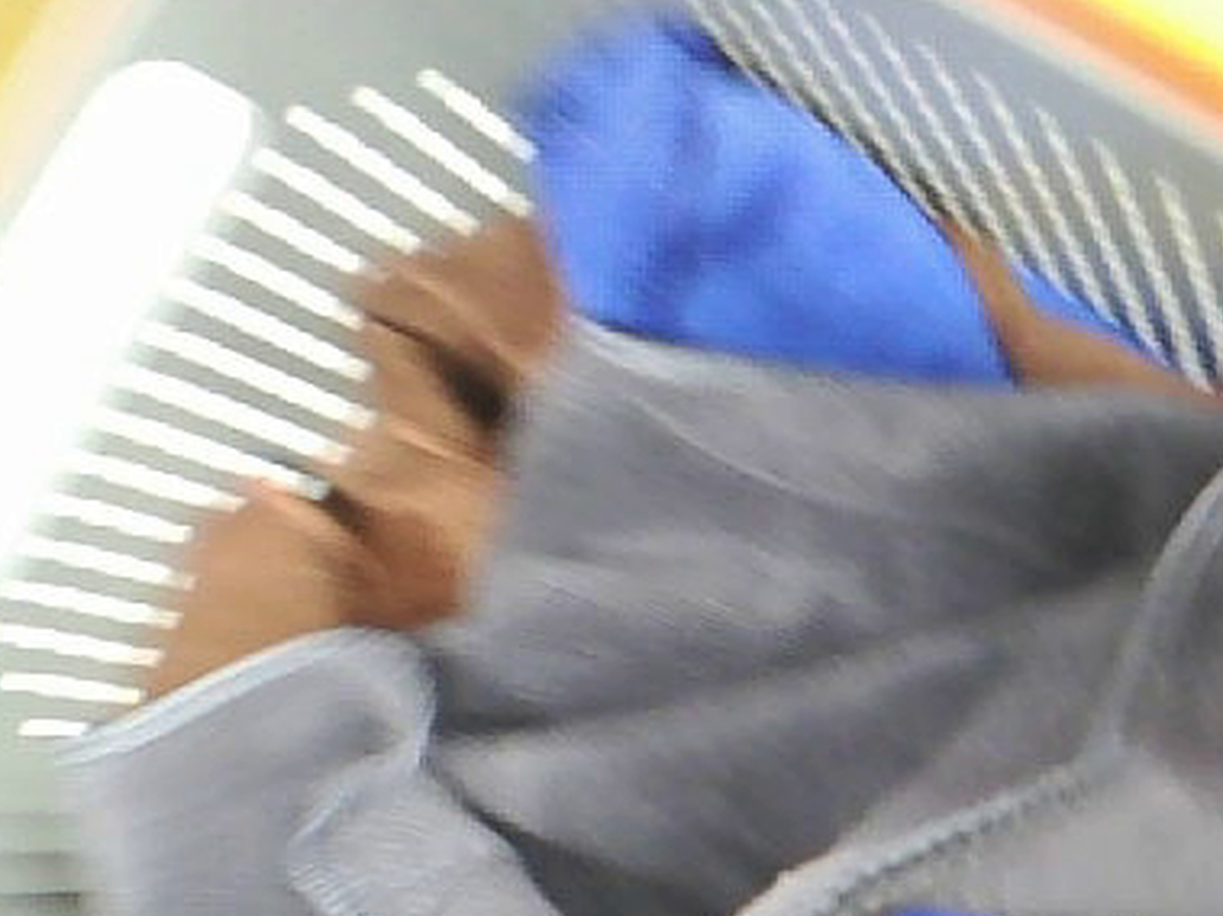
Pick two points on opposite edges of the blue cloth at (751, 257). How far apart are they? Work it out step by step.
Real span ~ 9.6 cm
Edge pixels: (534, 90), (910, 379)
Span in the image = sqrt((910 - 534)**2 + (379 - 90)**2) = 474 px
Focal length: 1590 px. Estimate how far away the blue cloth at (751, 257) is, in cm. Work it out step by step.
Depth = focal length * real span / span in the image = 1590 * 9.6 / 474 = 32.2 cm
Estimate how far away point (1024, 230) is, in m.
0.282
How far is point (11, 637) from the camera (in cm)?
34.0
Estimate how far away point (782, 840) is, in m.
0.304
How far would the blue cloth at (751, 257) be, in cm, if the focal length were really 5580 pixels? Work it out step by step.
Depth = focal length * real span / span in the image = 5580 * 9.6 / 474 = 113.0 cm
